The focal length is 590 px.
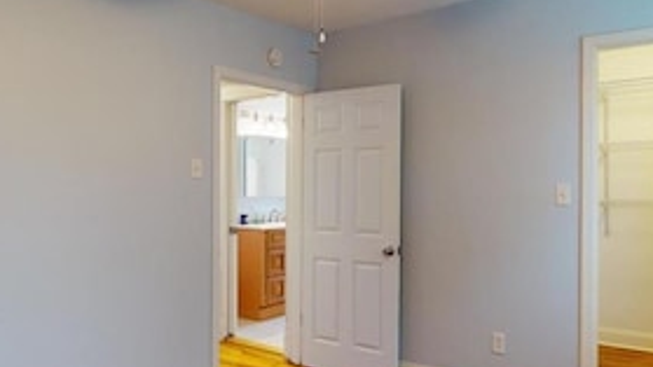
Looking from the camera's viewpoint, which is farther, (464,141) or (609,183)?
(609,183)

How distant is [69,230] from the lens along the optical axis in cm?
288

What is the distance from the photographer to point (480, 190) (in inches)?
136

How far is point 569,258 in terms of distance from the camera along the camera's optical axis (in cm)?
312

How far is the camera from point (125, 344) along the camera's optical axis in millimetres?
3089

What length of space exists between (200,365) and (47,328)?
3.03 ft

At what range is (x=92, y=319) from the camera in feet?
9.70

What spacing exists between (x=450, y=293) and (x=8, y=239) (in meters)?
2.38

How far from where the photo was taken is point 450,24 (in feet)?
11.8

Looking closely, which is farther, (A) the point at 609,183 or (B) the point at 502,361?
(A) the point at 609,183

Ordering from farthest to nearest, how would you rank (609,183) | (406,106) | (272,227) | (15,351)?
1. (272,227)
2. (609,183)
3. (406,106)
4. (15,351)

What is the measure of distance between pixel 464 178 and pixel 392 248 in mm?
638

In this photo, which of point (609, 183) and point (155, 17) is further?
point (609, 183)

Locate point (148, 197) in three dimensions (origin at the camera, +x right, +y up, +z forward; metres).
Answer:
(-0.93, -0.08, 3.20)

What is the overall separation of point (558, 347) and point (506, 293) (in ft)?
1.30

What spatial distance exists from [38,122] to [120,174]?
1.52 ft

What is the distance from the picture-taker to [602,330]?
4583mm

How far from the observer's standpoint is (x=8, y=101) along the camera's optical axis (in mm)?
2671

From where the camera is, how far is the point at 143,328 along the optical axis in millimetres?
3175

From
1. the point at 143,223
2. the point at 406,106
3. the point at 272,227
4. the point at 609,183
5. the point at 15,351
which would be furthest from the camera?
the point at 272,227

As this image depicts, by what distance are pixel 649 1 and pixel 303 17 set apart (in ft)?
6.67

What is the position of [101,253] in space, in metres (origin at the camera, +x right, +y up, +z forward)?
(-1.10, -0.35, 3.00)

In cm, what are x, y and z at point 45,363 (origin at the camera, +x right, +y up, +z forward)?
(-127, -83, 278)
